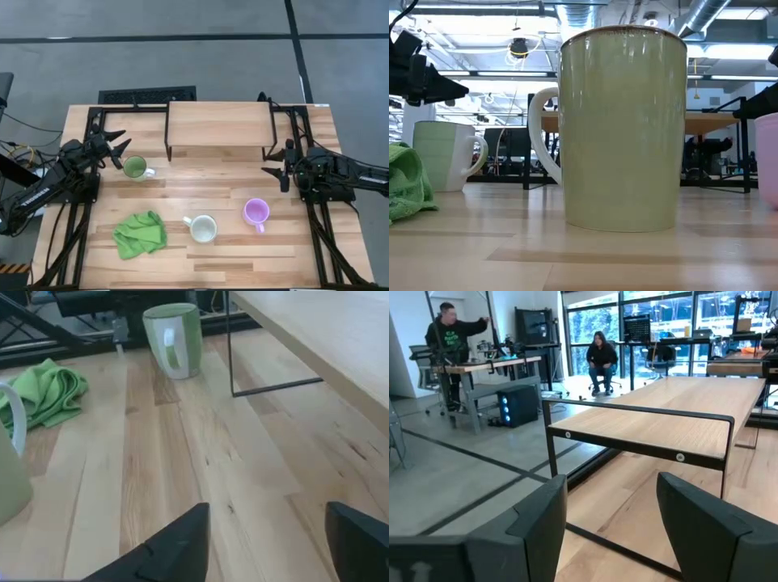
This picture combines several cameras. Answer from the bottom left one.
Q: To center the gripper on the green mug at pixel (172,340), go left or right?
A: left
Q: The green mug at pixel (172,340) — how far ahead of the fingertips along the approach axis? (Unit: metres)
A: ~0.401 metres
